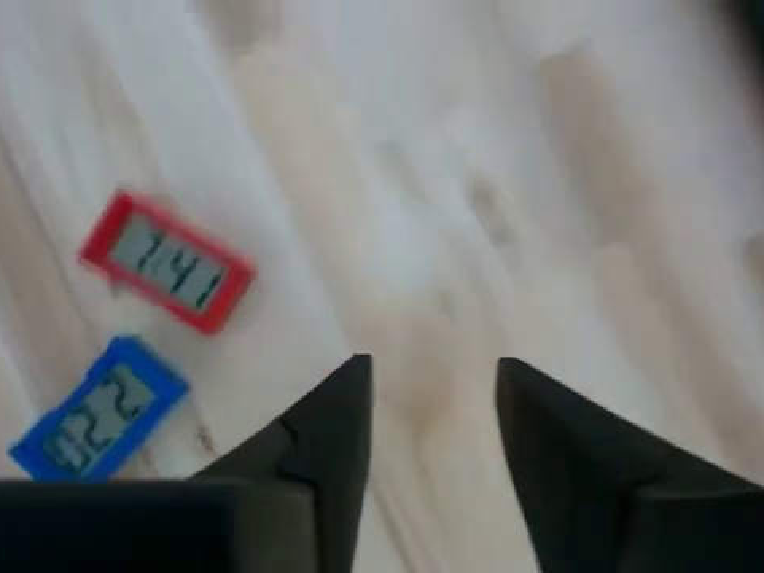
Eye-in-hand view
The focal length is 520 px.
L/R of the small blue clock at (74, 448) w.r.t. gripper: Left
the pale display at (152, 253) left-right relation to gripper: Left
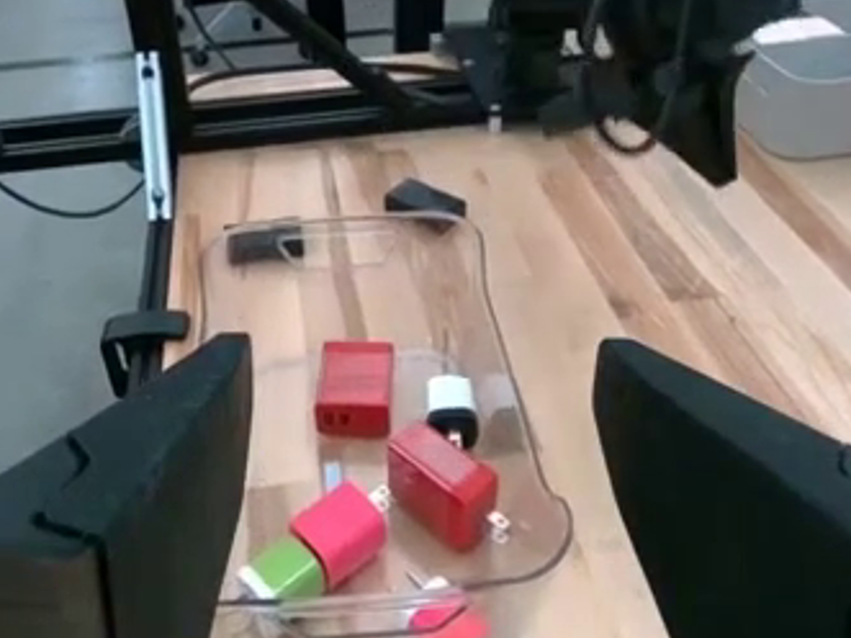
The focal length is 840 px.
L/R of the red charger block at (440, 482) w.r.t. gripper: Right
